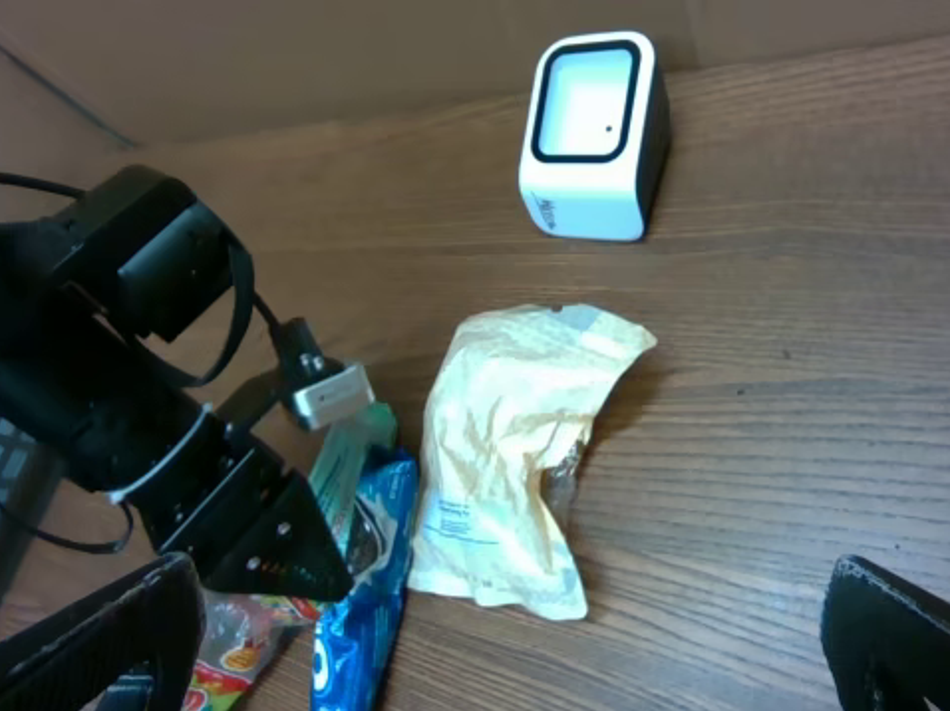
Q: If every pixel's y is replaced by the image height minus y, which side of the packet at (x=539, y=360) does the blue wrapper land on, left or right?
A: Left.
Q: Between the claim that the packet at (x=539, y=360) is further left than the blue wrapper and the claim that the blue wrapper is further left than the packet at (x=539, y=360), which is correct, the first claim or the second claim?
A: The second claim.
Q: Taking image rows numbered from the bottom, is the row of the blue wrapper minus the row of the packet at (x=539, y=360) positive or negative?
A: Negative.
